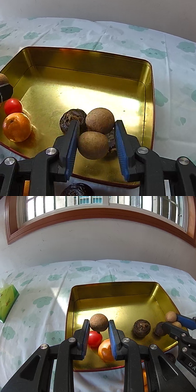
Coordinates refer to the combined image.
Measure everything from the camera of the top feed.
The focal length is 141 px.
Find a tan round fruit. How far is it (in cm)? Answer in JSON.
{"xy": [100, 120], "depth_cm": 11.3}
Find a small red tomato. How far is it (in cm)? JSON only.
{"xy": [13, 106], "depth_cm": 18.0}
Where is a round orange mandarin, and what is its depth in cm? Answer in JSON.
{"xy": [16, 127], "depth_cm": 15.3}
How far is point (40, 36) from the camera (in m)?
0.374
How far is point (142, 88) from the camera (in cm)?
23.2
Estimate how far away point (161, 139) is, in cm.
17.2
